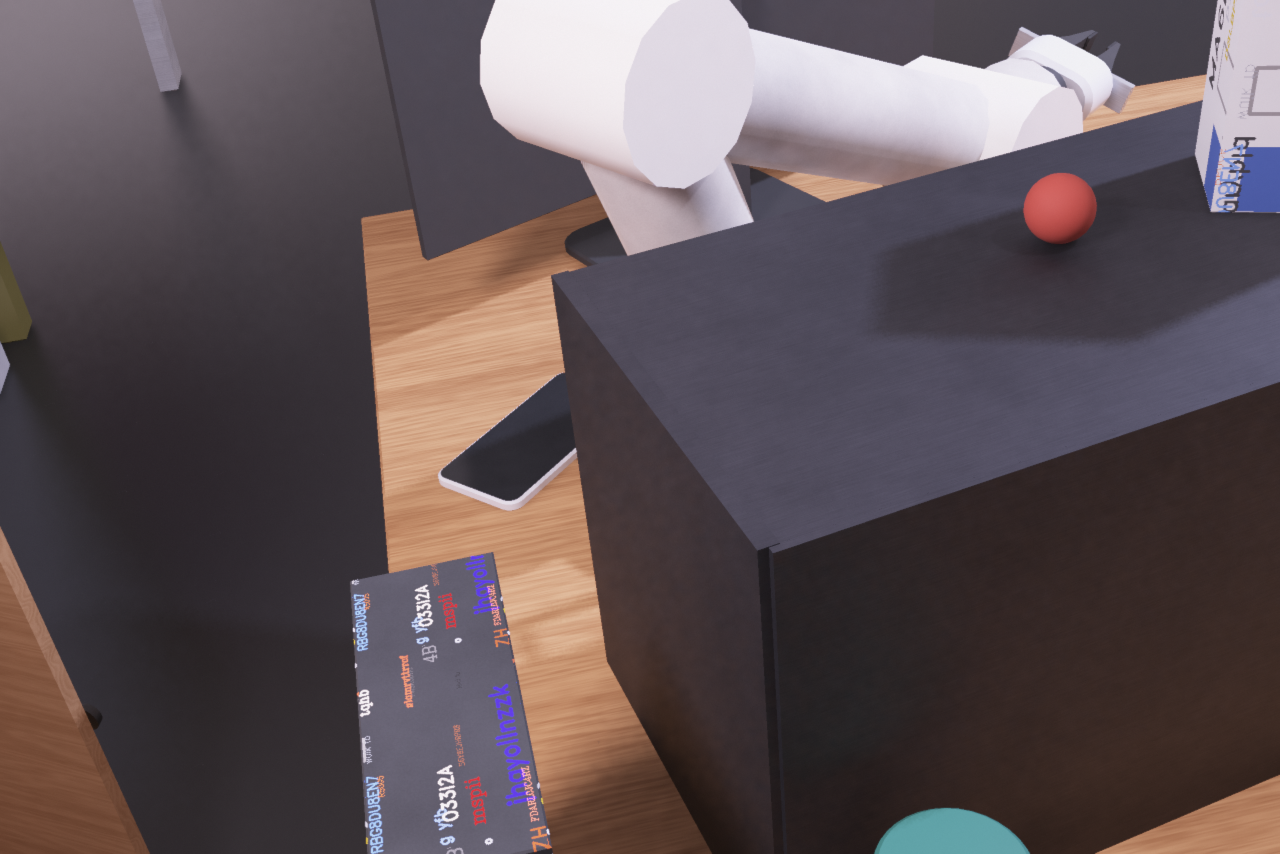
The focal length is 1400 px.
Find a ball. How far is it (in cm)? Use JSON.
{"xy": [1060, 208], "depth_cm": 64.2}
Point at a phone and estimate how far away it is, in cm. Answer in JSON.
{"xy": [518, 451], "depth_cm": 100.3}
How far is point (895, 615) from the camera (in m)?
0.544
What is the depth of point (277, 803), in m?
1.791
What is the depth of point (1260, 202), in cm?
66.6
